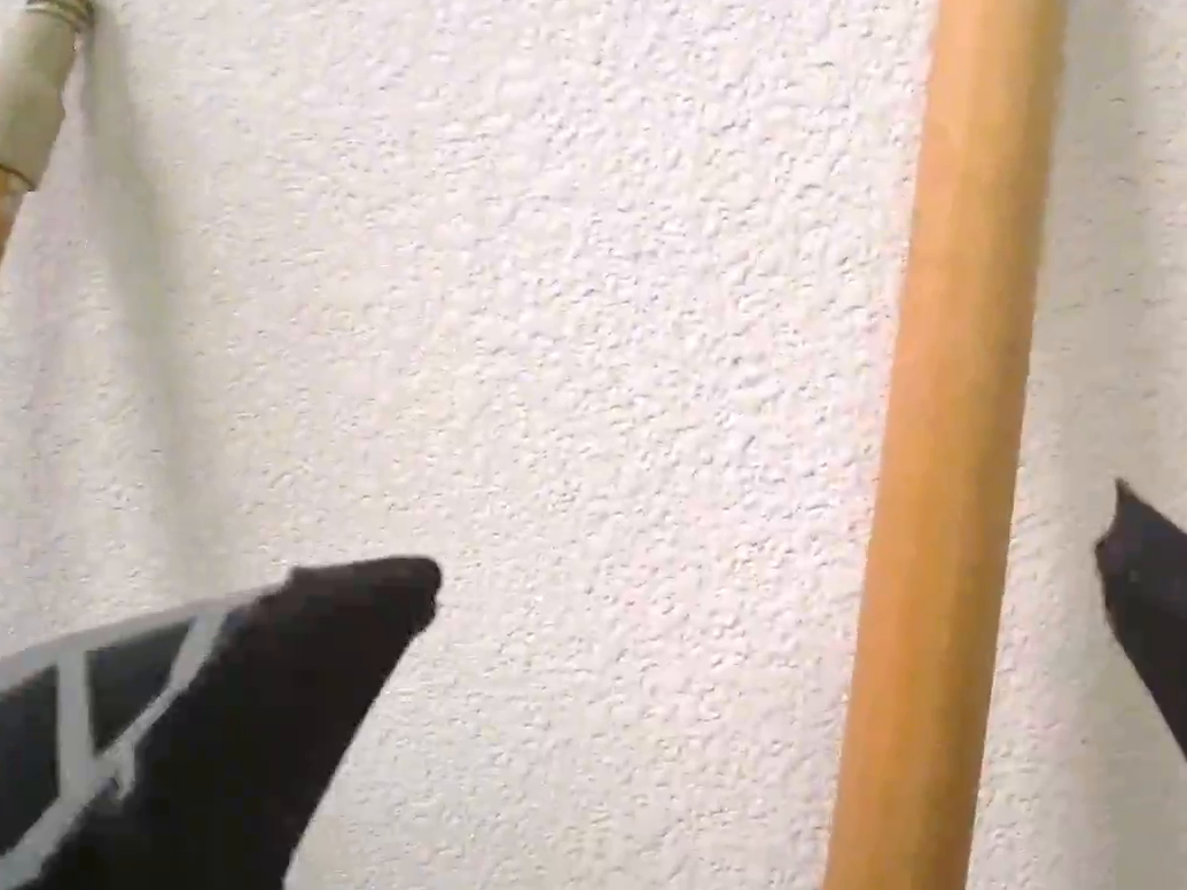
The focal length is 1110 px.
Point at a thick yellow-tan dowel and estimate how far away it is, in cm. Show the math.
Position in the image: (943, 515)
Opposite edges: (855, 655), (994, 675)
Size in the image = √((994 - 855)² + (675 - 655)²) = 140 px
True size ≈ 2.9 cm
Depth = focal length × true size / size in the image = 1110 × 2.9 / 140 = 23.0 cm
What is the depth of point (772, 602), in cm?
30.7
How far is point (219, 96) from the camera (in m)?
0.34
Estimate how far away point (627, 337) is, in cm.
31.4
